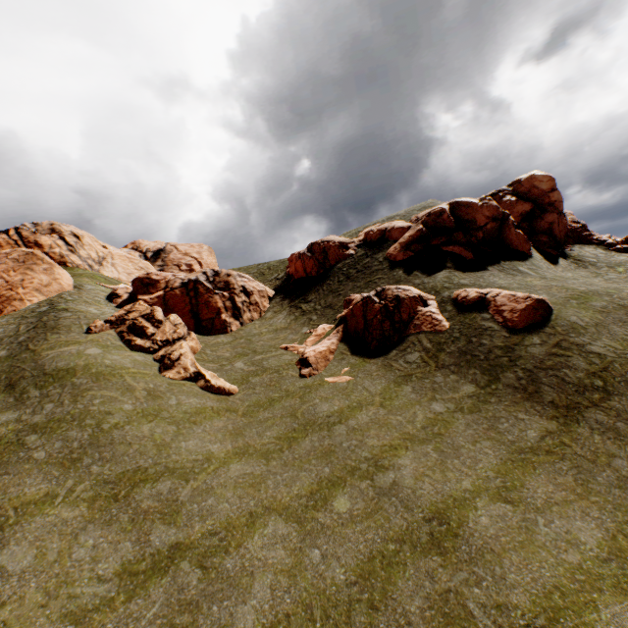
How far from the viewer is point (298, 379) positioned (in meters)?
18.8

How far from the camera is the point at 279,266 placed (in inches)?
1645

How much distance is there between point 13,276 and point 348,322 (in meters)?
26.1

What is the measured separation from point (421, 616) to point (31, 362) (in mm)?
20085

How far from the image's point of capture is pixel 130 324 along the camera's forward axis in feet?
69.3

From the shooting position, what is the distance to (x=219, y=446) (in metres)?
13.6

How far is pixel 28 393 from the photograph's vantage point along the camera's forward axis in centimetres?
1464

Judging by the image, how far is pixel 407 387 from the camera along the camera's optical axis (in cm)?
1634

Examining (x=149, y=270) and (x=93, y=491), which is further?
(x=149, y=270)

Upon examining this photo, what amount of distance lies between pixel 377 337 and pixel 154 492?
554 inches

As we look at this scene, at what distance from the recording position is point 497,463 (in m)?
11.5

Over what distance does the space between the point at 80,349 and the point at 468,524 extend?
20047mm

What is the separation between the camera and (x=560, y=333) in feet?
51.6

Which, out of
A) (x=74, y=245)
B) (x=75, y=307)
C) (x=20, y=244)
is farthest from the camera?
(x=74, y=245)

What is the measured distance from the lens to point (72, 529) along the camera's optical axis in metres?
9.94

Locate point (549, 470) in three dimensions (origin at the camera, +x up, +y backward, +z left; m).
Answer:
(-5.47, -10.97, -8.24)

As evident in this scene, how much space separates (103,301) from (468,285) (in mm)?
29841

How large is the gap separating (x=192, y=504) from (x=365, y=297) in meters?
15.9

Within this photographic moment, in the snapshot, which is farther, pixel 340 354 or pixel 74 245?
pixel 74 245

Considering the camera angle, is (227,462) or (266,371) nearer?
(227,462)

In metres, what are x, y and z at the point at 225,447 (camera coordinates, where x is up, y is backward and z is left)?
(-5.78, -13.55, 3.83)

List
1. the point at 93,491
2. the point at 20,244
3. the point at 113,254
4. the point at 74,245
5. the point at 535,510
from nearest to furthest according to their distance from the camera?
the point at 535,510
the point at 93,491
the point at 20,244
the point at 74,245
the point at 113,254

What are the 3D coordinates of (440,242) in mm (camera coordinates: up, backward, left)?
(5848, -25812, -10365)
